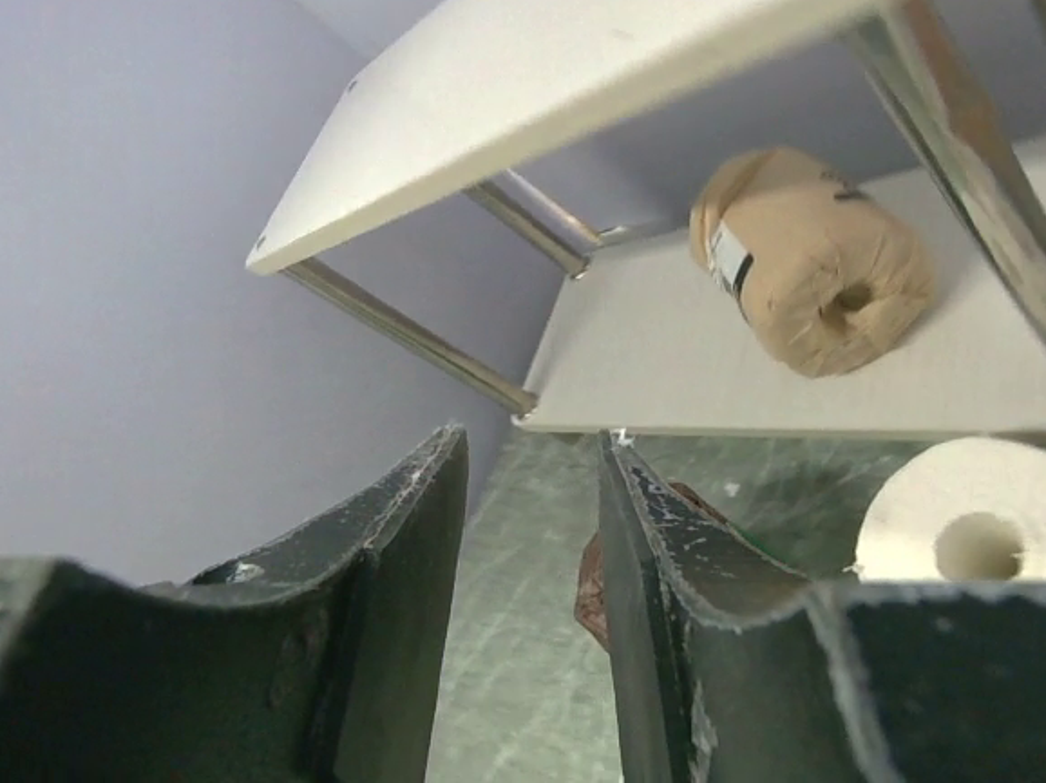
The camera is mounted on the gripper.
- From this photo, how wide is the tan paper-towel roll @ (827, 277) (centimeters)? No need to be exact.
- Roughly 10 cm.
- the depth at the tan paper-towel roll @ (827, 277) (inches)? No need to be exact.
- It's 15 in away.
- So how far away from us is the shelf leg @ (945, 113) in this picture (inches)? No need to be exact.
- The camera is 9 in from the shelf leg @ (945, 113).
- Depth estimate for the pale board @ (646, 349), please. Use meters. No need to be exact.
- Roughly 0.60 m from the viewpoint.
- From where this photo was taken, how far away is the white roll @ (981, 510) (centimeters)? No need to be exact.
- Roughly 32 cm from the viewpoint.
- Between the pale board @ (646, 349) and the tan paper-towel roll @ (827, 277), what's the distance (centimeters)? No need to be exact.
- My estimate is 22 cm.
